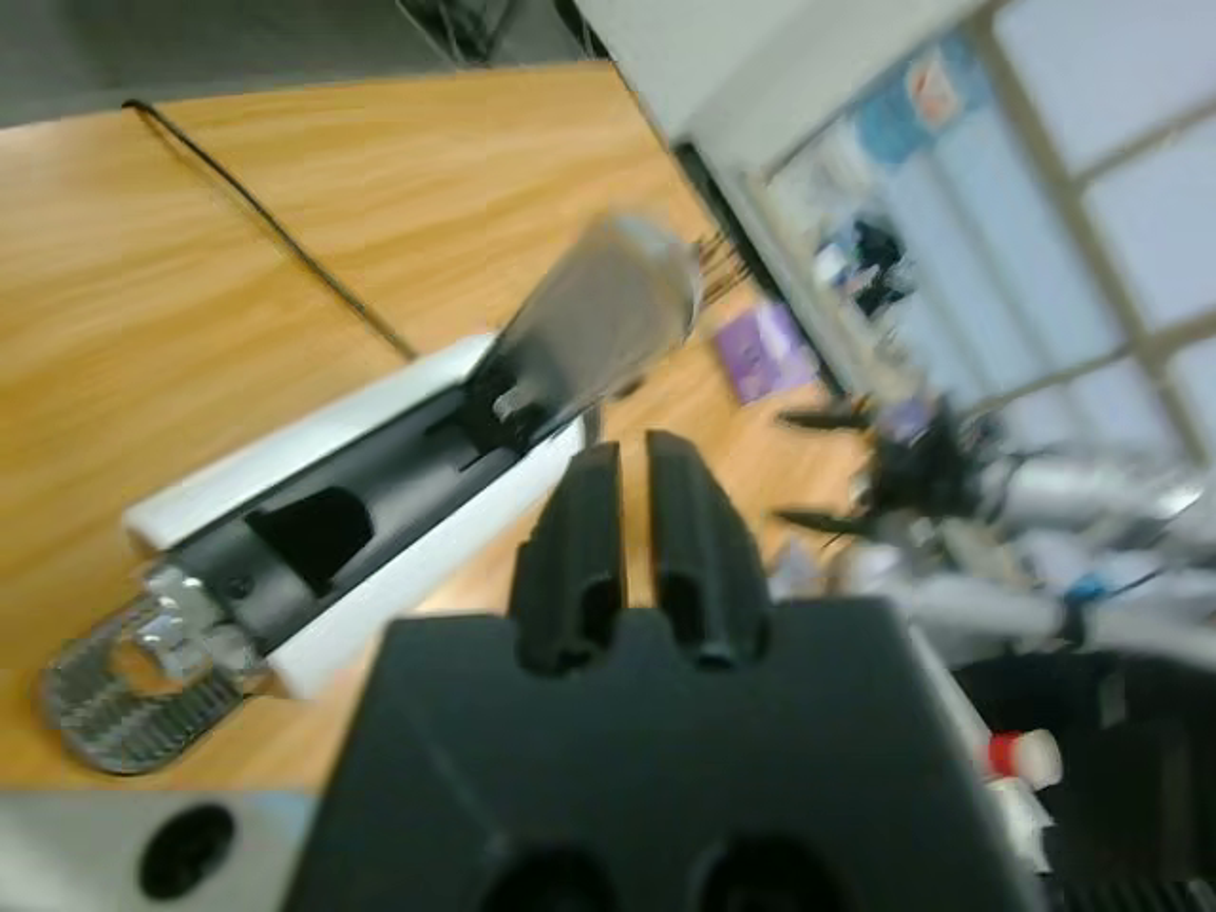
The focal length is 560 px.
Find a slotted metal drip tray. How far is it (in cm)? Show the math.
Position in the image: (124, 732)
Edges: (86, 636), (182, 751)
Size in pixels = √((182 - 86)² + (751 - 636)²) = 150 px
Real size ≈ 8.3 cm
Distance from the camera = focal length · real size / size in pixels = 560 · 8.3 / 150 = 31.0 cm
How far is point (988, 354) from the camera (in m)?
2.193
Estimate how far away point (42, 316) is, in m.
0.348
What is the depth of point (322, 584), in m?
0.217
